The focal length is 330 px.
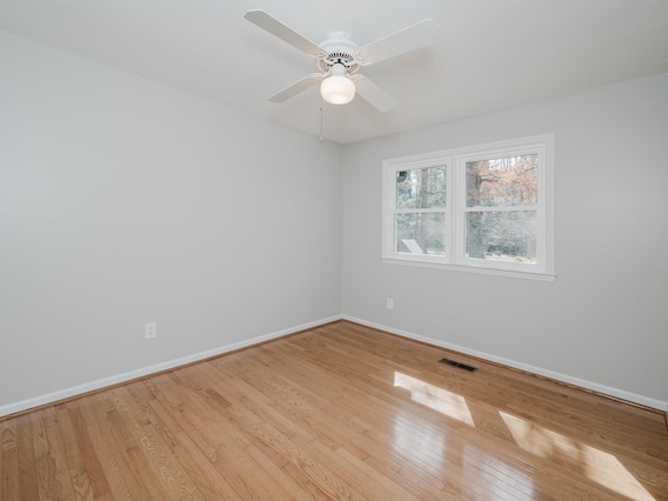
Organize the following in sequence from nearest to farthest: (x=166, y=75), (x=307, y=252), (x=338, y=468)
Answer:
(x=338, y=468) → (x=166, y=75) → (x=307, y=252)

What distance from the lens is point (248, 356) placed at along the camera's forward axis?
11.1 feet

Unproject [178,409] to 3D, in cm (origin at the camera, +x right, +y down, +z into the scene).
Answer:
(-113, 115, 237)

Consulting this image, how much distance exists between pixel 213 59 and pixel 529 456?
3358 millimetres

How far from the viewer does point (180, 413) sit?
91.5 inches

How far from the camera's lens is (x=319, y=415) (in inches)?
91.4

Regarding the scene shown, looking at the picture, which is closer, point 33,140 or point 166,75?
point 33,140

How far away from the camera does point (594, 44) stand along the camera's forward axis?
6.87ft

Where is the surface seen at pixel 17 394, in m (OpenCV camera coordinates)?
(-2.21, 1.01, 2.29)

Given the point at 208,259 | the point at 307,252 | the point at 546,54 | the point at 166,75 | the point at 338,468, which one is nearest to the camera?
the point at 338,468

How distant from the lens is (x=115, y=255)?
269cm

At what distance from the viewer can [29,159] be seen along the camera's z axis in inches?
90.0

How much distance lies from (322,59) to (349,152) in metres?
2.61

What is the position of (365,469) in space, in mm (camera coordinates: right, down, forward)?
(171, 1207, 1796)

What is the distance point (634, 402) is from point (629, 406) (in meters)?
0.07

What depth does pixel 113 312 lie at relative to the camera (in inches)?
106

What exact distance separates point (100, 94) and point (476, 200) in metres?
3.52

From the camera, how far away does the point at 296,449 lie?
1.96m

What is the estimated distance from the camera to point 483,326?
3.35 m

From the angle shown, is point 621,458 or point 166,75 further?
point 166,75

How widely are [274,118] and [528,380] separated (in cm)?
363

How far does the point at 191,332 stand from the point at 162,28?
2.49m

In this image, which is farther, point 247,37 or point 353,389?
point 353,389
